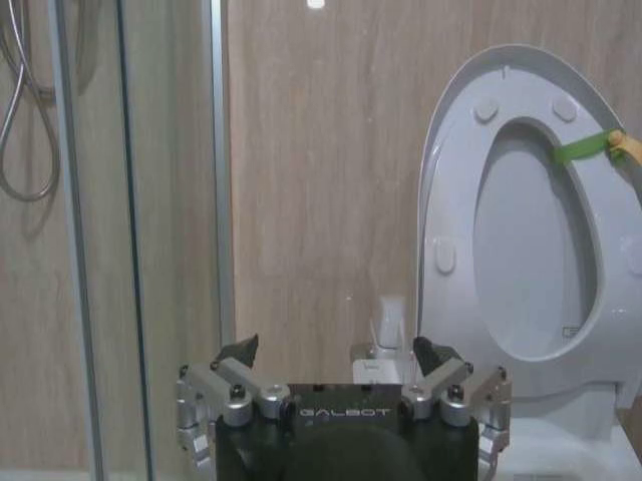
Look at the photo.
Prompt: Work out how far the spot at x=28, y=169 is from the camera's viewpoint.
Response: 0.84m

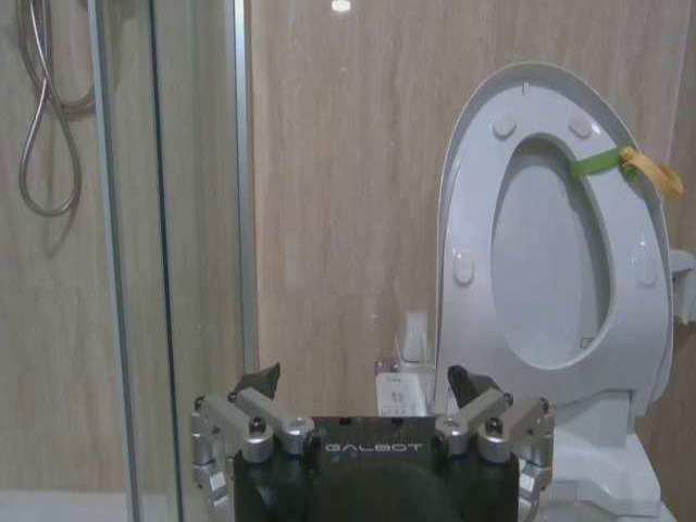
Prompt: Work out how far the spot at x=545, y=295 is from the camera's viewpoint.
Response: 0.66m

